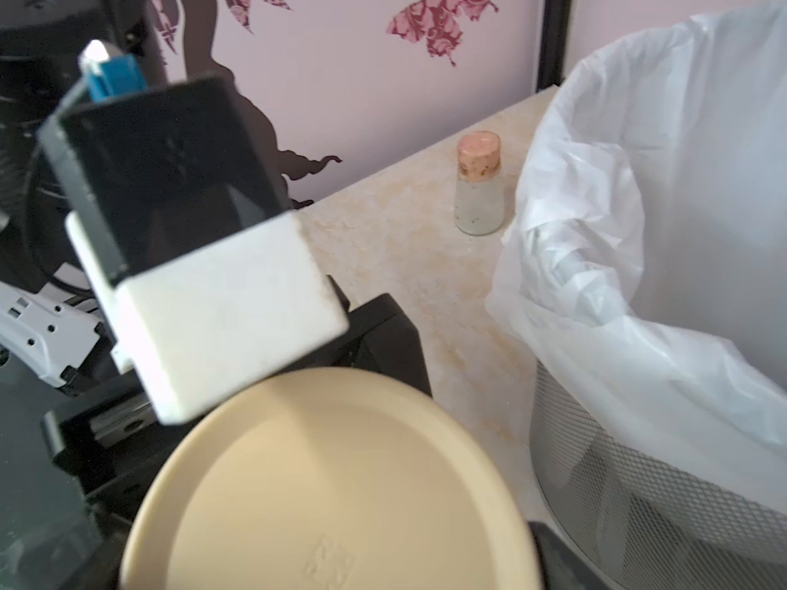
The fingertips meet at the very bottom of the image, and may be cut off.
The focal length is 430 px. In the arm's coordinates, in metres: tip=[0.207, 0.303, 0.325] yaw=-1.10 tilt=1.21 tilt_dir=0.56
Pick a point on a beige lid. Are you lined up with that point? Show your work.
Beige lid: pixel (330, 569)
Spot straight below the gripper: (335, 553)
Gap right in the image ≈ 0.004 m
Gap up in the image ≈ -0.008 m
Image right, in the arm's axes = (cos(yaw), sin(yaw)) = (cos(-1.10), sin(-1.10)) = (0.454, -0.891)
Image up, in the arm's axes = (-sin(yaw), cos(yaw)) = (0.891, 0.454)
Move = gap right · image right + gap up · image up = 0.004 · (0.454, -0.891) + (-0.008) · (0.891, 0.454) = (-0.005, -0.007) m
Goal = tip + move = (0.207, 0.303) + (-0.005, -0.007) = (0.202, 0.296) m
Length of the move = √((-0.005)² + (-0.007)²) = 0.009 m
Lined up (within 0.02 m)? 0.009 < 0.02, so yes
